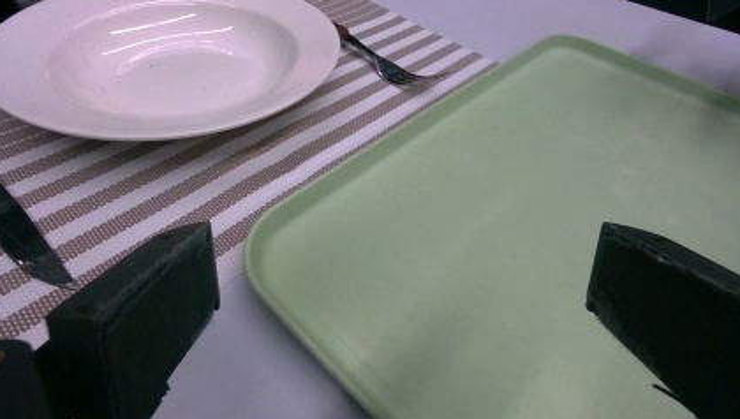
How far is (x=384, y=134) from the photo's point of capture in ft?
0.835

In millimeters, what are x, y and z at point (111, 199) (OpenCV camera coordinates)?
(-135, -5, 197)

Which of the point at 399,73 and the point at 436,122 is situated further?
the point at 399,73

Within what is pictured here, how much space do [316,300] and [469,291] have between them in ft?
0.234

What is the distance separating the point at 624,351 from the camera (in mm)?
167

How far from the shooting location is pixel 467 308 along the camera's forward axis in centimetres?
17.3

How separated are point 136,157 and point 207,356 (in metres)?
0.133

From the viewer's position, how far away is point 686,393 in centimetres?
6.7

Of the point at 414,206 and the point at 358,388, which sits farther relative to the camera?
the point at 414,206

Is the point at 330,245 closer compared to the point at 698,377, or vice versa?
the point at 698,377

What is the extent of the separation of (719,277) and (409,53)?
1.005ft

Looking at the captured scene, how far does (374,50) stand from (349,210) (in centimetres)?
18.8

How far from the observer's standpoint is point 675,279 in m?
0.069

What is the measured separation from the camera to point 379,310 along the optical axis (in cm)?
16.8

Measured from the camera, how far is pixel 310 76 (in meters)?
0.234

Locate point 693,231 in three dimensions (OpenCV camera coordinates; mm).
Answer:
(187, 13, 220)

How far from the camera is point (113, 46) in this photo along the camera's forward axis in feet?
0.883

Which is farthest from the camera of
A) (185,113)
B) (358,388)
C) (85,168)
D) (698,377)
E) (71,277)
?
(185,113)

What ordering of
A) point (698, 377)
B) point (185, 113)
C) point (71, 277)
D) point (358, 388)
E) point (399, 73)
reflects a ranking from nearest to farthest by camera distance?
1. point (698, 377)
2. point (358, 388)
3. point (71, 277)
4. point (185, 113)
5. point (399, 73)

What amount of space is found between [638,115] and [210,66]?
0.330 meters

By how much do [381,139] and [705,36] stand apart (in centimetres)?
44.1

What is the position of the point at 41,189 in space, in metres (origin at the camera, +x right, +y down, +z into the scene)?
(-0.173, -0.011, 0.197)

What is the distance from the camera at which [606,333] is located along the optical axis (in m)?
0.171
